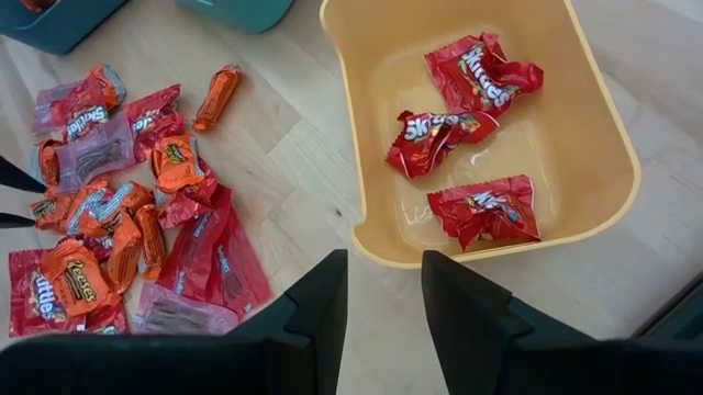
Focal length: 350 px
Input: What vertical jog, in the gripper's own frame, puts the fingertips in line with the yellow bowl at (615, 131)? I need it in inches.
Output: You'd move 1.1 in up.
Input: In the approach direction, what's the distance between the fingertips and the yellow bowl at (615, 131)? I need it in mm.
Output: About 74 mm.
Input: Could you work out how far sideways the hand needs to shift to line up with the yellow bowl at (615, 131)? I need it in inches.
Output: Roughly 4.6 in right.
